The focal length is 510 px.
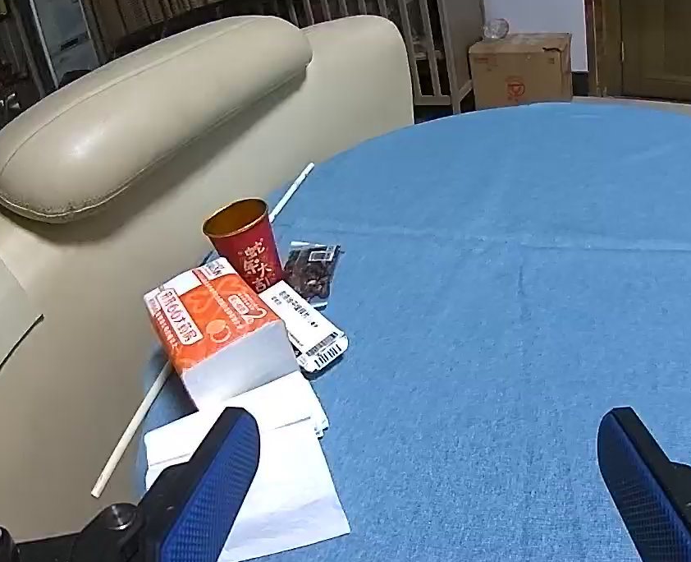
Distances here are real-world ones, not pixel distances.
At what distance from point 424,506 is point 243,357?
0.152 m

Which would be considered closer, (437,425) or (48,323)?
(437,425)

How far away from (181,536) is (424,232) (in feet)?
1.516

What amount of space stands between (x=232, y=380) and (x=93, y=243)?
0.254m

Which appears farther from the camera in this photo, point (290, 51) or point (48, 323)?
point (290, 51)

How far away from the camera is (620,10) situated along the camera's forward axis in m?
2.001

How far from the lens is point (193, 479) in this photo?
0.289ft

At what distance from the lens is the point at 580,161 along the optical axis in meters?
0.563

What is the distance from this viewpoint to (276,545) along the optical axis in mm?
267

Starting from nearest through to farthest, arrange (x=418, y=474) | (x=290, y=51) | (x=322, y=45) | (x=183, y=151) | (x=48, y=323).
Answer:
(x=418, y=474) < (x=48, y=323) < (x=183, y=151) < (x=290, y=51) < (x=322, y=45)

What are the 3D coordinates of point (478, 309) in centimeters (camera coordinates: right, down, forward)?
(10.9, 2.4, 40.5)

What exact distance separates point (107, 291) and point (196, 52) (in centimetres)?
28.9

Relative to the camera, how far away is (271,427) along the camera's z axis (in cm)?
31.9

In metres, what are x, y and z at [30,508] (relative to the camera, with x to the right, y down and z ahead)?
(-0.330, 0.225, 0.401)

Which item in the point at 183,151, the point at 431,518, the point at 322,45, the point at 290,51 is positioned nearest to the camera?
the point at 431,518

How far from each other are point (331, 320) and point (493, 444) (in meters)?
0.190

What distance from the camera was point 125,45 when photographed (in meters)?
3.274

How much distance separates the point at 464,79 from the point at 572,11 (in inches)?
29.01

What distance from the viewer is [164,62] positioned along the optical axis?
0.505m

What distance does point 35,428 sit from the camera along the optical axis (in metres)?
0.412

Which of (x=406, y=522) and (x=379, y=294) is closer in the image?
(x=406, y=522)

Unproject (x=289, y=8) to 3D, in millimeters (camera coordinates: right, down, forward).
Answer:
(-299, -1249, 2085)

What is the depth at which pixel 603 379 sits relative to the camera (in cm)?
31.4
